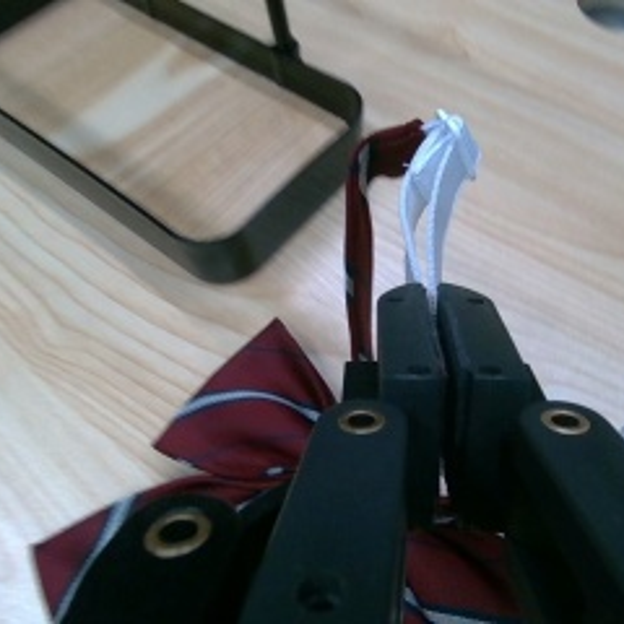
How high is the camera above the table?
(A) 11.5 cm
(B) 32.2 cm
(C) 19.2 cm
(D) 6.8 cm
C
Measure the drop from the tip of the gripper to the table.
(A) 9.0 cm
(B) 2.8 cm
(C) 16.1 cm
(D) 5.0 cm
A
